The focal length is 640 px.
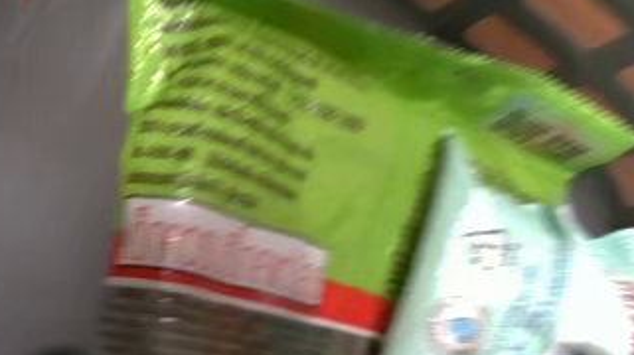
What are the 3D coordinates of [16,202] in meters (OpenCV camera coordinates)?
(-0.065, 0.005, 0.139)

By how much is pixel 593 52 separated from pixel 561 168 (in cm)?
3.4

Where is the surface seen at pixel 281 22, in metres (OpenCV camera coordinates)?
(-0.007, -0.031, 0.127)

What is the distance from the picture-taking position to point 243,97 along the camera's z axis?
0.12 metres

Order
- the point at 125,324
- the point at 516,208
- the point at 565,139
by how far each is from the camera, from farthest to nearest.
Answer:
1. the point at 565,139
2. the point at 516,208
3. the point at 125,324

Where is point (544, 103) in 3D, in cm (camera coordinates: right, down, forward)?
(5.7, -1.9, 16.0)

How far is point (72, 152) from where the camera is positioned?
146 mm

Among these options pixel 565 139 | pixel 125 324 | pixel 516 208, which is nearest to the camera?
pixel 125 324

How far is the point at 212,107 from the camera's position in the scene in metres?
0.12

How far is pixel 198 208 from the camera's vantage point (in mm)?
119

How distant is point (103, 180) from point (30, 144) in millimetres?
18

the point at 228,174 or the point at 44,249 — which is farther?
the point at 44,249

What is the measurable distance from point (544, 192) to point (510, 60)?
3.8cm

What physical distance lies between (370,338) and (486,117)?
0.06 m

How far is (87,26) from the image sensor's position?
0.15 metres

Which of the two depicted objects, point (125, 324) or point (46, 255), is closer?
point (125, 324)

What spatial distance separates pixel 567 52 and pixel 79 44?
0.12 m

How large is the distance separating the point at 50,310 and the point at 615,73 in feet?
0.50

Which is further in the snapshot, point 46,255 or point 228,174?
point 46,255

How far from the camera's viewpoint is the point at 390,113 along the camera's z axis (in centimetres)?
14.2

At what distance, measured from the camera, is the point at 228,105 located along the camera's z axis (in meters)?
0.12

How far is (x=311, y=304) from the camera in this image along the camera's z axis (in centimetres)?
13.2

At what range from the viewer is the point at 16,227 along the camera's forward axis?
0.456 ft
